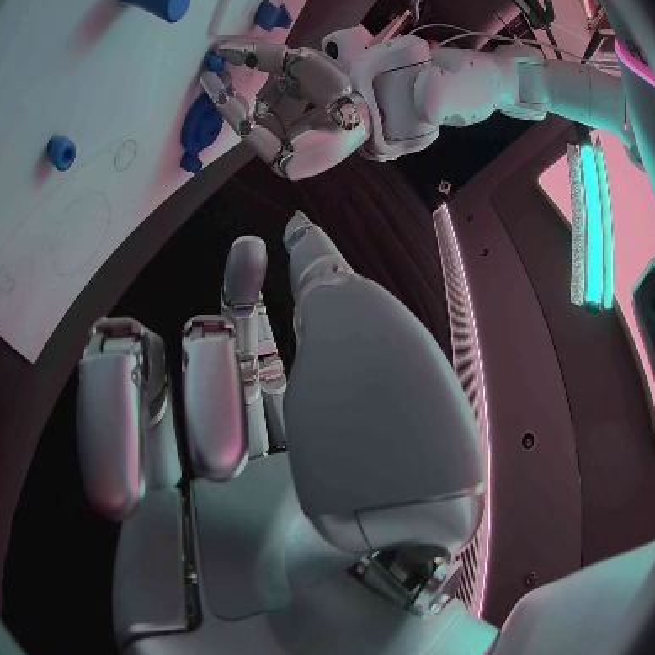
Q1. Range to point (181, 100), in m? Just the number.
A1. 0.133

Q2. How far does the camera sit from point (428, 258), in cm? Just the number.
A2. 208.0

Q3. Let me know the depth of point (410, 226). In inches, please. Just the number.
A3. 75.1

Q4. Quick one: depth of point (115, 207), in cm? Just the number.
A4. 13.4

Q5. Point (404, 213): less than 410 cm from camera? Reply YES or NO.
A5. YES.

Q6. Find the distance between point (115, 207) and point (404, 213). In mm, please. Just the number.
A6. 2141

